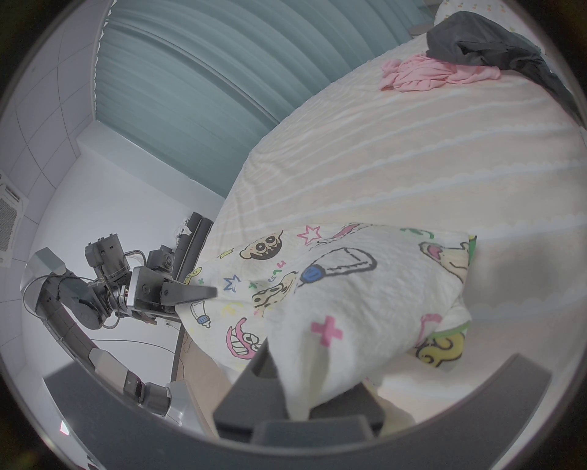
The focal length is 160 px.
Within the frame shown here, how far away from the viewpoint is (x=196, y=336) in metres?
0.150

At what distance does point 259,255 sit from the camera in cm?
18.0

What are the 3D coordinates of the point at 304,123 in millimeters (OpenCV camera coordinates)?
(55, -522, 643)

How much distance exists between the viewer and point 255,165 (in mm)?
907

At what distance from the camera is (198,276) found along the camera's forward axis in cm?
17.0

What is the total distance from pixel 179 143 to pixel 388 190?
2397mm

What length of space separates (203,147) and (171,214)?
1113 mm

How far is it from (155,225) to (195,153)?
1.184 metres

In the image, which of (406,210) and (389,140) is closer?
(406,210)

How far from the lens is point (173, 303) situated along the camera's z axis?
14.7cm

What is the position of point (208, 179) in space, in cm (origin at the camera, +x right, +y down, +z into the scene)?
(-128.9, -86.1, 216.6)

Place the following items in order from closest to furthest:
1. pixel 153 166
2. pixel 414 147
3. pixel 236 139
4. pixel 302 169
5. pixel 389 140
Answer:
pixel 414 147 < pixel 389 140 < pixel 302 169 < pixel 236 139 < pixel 153 166

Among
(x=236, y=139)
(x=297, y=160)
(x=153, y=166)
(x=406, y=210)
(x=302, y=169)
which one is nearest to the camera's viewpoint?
(x=406, y=210)

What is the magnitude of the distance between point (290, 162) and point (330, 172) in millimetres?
248

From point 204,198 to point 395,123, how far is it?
264.6 centimetres

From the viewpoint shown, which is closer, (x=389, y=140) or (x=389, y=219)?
(x=389, y=219)

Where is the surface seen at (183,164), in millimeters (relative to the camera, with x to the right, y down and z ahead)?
(-1606, -1044, 1909)

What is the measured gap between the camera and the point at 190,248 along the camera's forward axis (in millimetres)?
2052

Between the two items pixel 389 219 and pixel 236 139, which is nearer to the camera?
pixel 389 219

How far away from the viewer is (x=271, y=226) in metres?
0.411

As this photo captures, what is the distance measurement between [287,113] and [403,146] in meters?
1.386

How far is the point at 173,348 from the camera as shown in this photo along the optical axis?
1.715m

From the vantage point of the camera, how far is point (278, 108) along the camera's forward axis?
3.816 feet
